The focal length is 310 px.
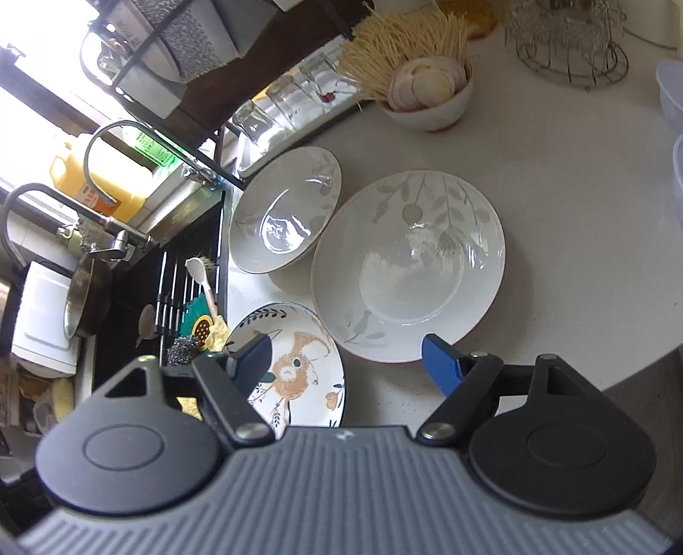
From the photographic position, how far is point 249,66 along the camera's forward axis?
0.412m

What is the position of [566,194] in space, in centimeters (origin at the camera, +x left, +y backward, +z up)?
(-21.0, -24.3, 6.5)

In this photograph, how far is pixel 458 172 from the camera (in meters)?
0.315

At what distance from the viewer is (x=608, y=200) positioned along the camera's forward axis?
0.712 ft

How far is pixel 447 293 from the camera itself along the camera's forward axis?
0.878ft

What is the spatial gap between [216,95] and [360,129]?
0.820 ft

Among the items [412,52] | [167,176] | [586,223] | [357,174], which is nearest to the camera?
[586,223]

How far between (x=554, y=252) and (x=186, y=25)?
0.476 meters

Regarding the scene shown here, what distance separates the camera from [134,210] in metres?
0.700

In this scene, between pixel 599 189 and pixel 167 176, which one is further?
pixel 167 176

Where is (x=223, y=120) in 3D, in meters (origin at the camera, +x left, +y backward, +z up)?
(0.214, -0.484, 0.248)

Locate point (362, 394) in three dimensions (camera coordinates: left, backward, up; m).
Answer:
(-0.015, -0.278, -0.124)

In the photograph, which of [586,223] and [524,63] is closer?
[586,223]

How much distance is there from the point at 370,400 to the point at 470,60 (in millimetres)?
464

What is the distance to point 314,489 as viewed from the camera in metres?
0.041

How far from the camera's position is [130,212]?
27.29 inches

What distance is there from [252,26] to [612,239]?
46.8cm

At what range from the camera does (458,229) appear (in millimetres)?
280

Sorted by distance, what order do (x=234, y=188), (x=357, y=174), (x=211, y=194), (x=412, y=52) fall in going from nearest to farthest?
(x=412, y=52) < (x=357, y=174) < (x=234, y=188) < (x=211, y=194)

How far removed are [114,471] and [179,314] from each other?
2.195ft

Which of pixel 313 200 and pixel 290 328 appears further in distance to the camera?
pixel 313 200

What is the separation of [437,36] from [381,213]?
0.717 ft

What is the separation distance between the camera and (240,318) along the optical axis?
40.3cm
